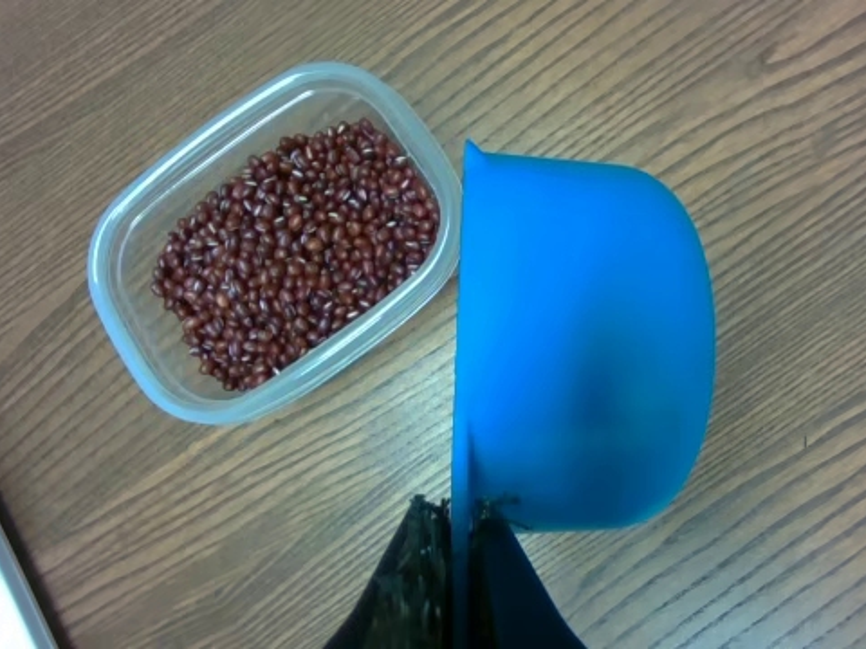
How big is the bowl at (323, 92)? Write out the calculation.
Physical span: about 16.1 cm
Opposite edges: (121, 358), (430, 133)
Span in the image = sqrt((430 - 121)^2 + (358 - 133)^2) = 382 px
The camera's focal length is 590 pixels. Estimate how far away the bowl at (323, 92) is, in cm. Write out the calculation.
Distance from the camera = focal length * physical span / span in the image = 590 * 16.1 / 382 = 24.9 cm
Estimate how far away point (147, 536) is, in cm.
31.8
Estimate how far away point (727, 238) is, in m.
0.291
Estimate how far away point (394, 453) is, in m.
0.304
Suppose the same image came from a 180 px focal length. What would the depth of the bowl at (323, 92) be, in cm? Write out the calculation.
Distance from the camera = focal length * physical span / span in the image = 180 * 16.1 / 382 = 7.6 cm
